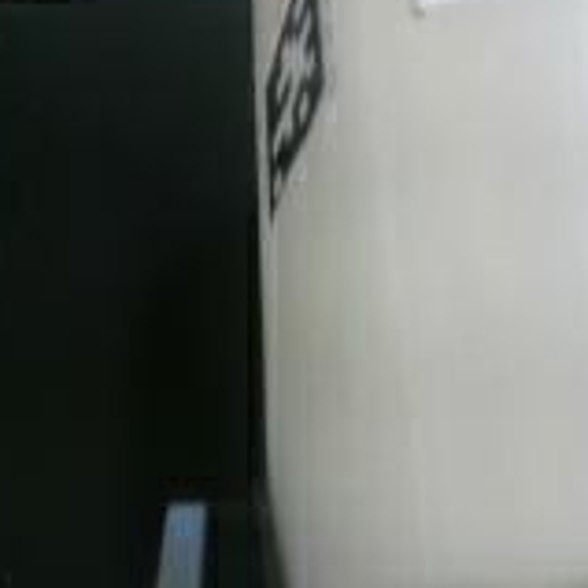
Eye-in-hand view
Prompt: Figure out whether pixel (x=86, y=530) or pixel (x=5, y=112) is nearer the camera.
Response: pixel (x=86, y=530)

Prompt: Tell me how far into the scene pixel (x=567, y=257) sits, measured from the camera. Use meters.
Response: 0.06 metres

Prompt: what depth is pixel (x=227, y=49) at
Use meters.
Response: 0.20 metres

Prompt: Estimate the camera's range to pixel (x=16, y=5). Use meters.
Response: 0.21 metres

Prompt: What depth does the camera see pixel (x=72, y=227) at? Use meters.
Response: 0.17 metres

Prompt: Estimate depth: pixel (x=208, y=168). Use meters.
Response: 0.18 metres

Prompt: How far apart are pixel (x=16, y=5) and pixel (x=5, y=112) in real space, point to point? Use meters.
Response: 0.03 metres

